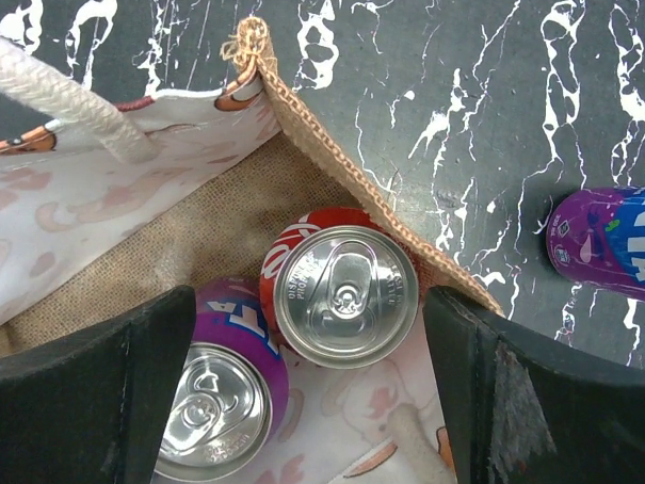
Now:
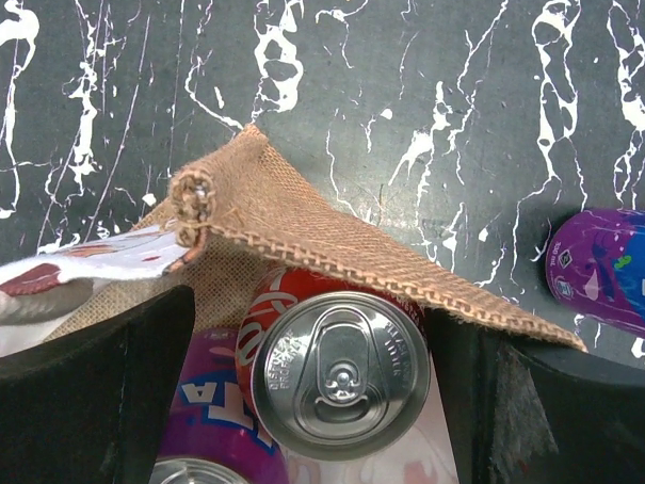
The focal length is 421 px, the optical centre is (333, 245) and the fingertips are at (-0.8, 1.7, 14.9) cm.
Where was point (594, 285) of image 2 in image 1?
[588, 251]
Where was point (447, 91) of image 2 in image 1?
[463, 77]
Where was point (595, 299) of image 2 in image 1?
[588, 262]
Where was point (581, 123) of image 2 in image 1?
[583, 111]
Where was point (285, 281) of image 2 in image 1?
[312, 216]
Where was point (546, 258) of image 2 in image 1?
[547, 230]
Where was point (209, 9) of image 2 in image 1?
out of view
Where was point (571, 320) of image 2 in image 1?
[569, 290]
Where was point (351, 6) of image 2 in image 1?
[382, 0]
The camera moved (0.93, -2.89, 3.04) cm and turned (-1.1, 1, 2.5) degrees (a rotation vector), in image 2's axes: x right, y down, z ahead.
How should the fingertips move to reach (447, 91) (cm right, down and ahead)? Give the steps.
In image 1: (463, 77)
Lens distortion: small
Corrected for the turn = (463, 77) rotated by (1.1, -1, -2.5) degrees = (448, 63)
Parallax in y = 63 - 91 = -28 px
Pixels from centre = 63 - 245 = -182 px
Depth = (focal length · move down - pixels from centre · move ahead) / parallax = (421 · (-2.89) - (-182) · 3.04) / (-28) = (-1216.69 - (-553.28)) / (-28) = -663.41 / (-28) = 23.7 cm
Right of the camera = (x - centre x) · depth / focal length = (447 - 333) · 23.7 / 421 = 6.4 cm
Down from the camera = (y - centre y) · depth / focal length = (91 - 245) · 23.7 / 421 = -8.7 cm
From the fingertips = (right, down, depth) - fingertips = (6.4, -8.7, 23.7) - (-0.8, 1.7, 14.9) = (7.2, -10.4, 8.8) cm
If I closed now, would that point be between the fingertips? no
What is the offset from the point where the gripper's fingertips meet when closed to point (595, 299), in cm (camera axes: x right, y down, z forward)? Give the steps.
In image 1: (588, 262)
Lens distortion: small
Corrected for the turn = (588, 262) rotated by (1.1, -1, -2.5) degrees = (578, 243)
Parallax in y = 243 - 299 = -56 px
Pixels from centre = 243 - 245 = -2 px
Depth = (focal length · move down - pixels from centre · move ahead) / parallax = (421 · (-2.89) - (-2) · 3.04) / (-56) = (-1216.69 - (-6.08)) / (-56) = -1210.61 / (-56) = 21.6 cm
Right of the camera ≈ 13.6 cm
Down from the camera ≈ 2.8 cm
From the fingertips = (right, down, depth) - fingertips = (13.6, 2.8, 21.6) - (-0.8, 1.7, 14.9) = (14.4, 1.1, 6.7) cm
If I closed now, would that point be between the fingertips? no
